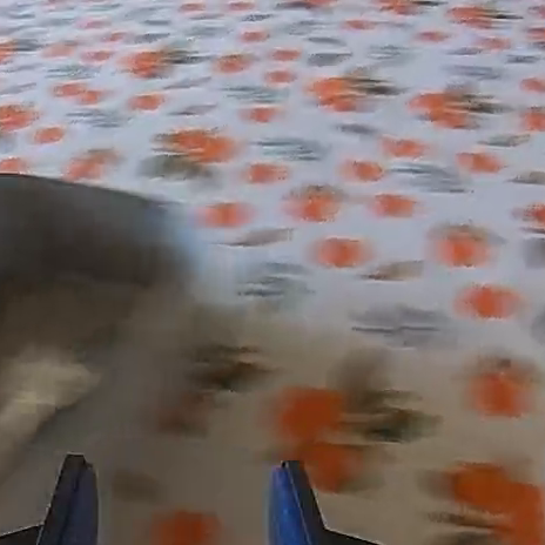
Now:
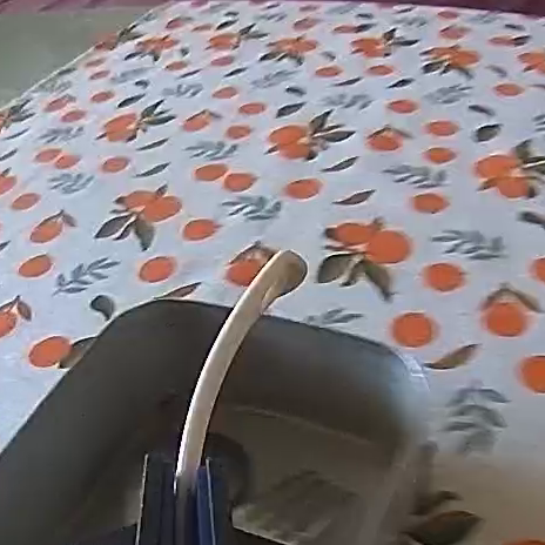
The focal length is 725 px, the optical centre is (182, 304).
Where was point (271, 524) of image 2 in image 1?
[76, 367]
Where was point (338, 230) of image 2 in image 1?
[173, 136]
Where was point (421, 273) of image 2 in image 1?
[242, 170]
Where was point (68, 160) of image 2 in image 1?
out of view
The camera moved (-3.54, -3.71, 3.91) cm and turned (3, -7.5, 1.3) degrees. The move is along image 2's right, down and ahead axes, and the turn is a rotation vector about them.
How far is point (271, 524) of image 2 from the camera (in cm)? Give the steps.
Same point in image 1: (76, 367)
Lens distortion: too large to triangulate
Estimated depth ≈ 24.6 cm
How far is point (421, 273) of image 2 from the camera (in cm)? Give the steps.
Same point in image 1: (242, 170)
Lens distortion: too large to triangulate
Estimated depth ≈ 33.5 cm
